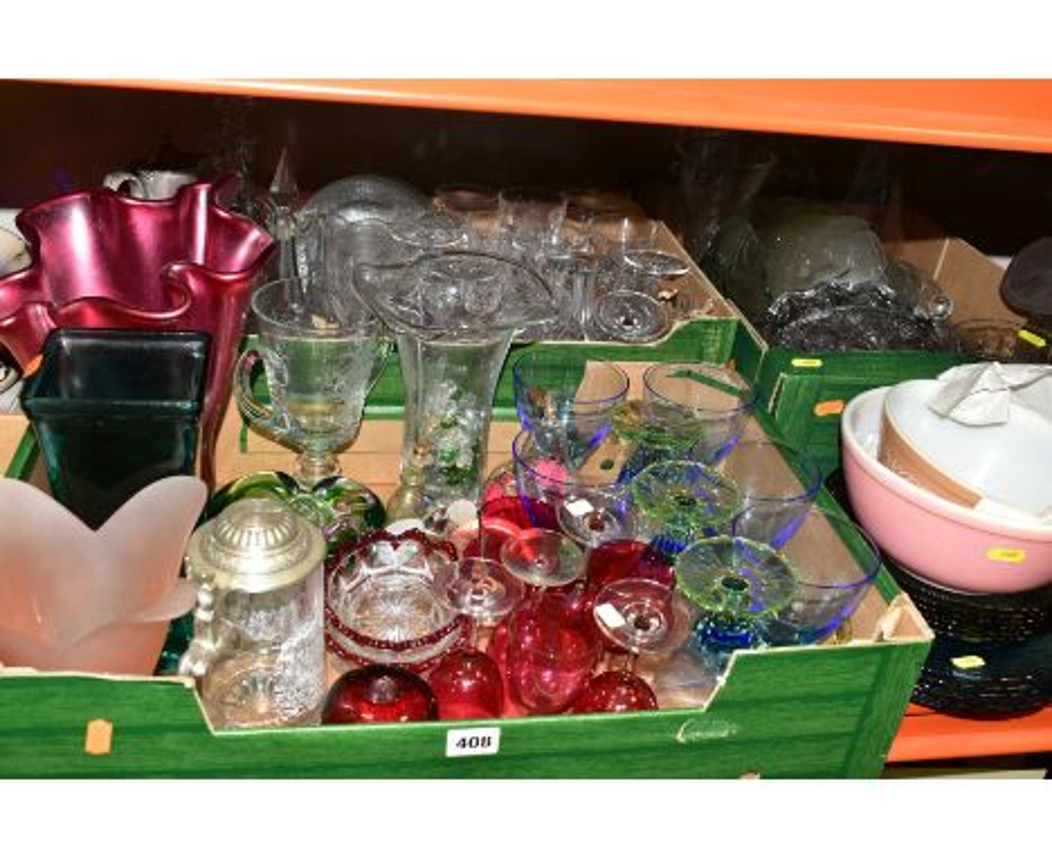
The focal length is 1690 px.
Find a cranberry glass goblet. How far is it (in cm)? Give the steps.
Pixel: (470, 663)
Edge pixels: (464, 717), (484, 560)
Size in pixels = sqrt((484 - 464)^2 + (717 - 560)^2) = 158 px
True size ≈ 11.3 cm
Depth = focal length * true size / size in pixels = 1690 * 11.3 / 158 = 120.9 cm
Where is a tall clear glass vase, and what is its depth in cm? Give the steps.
Pixel: (450, 360)
Edge pixels: (432, 510), (464, 252)
Size in pixels = sqrt((464 - 432)^2 + (510 - 252)^2) = 260 px
True size ≈ 20.7 cm
Depth = focal length * true size / size in pixels = 1690 * 20.7 / 260 = 134.6 cm
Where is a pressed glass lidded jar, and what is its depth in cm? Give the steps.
Pixel: (257, 616)
Edge pixels: (255, 499), (261, 726)
Size in pixels = sqrt((261 - 255)^2 + (726 - 499)^2) = 227 px
True size ≈ 15.8 cm
Depth = focal length * true size / size in pixels = 1690 * 15.8 / 227 = 117.6 cm
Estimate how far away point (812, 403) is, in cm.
138.8
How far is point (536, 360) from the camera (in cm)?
137.6
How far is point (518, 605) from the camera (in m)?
1.218
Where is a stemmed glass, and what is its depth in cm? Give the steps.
Pixel: (311, 369)
Edge pixels: (311, 275), (311, 488)
Size in pixels = 488 - 275 = 213 px
True size ≈ 16.7 cm
Depth = focal length * true size / size in pixels = 1690 * 16.7 / 213 = 132.5 cm
